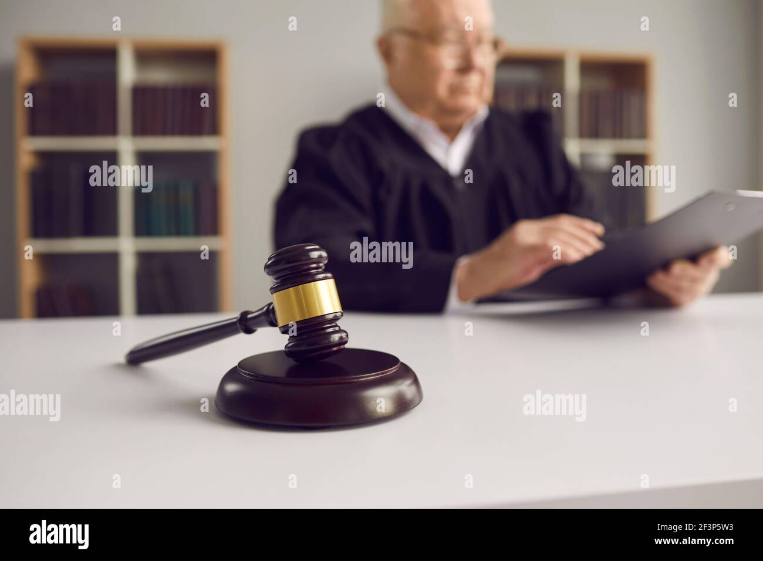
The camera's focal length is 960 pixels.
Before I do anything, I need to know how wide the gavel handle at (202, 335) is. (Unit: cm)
1.9 centimeters.
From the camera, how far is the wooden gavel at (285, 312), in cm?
87.9 centimeters.
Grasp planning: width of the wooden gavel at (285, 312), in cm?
9.2 centimeters.
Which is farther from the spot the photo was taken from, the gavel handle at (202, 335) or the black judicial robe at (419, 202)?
The black judicial robe.
